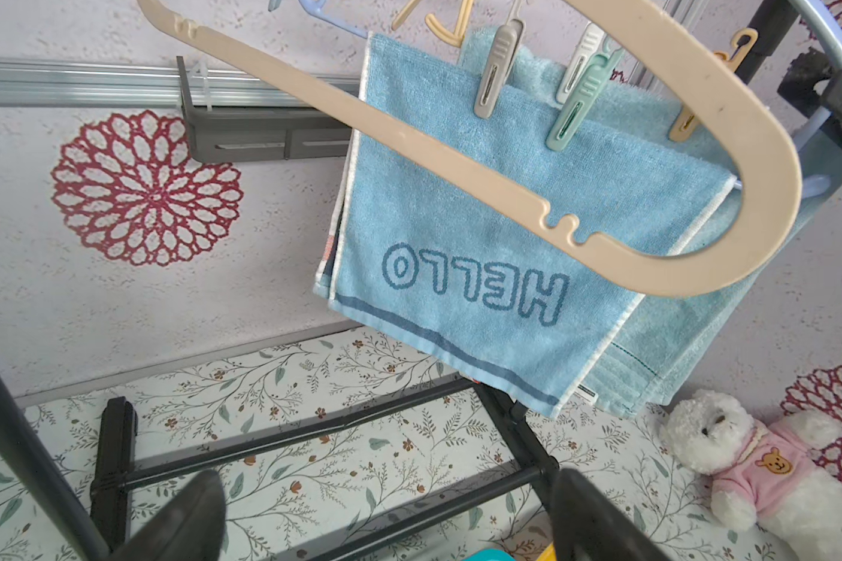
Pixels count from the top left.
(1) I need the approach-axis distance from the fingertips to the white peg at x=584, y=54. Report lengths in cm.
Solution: 23.9 cm.
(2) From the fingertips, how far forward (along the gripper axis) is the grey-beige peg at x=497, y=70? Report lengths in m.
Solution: 0.250 m.
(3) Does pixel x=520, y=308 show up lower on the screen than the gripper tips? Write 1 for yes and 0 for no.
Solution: 0.
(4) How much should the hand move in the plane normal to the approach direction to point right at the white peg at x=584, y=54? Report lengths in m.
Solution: Right 0.129 m / up 0.083 m.
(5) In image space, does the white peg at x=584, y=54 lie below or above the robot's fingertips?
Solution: Above.
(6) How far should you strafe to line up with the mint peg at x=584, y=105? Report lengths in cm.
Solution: Right 12.8 cm.
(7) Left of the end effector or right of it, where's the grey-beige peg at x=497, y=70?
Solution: Right.
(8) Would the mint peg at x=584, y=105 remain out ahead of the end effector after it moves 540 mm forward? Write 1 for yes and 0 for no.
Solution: 0
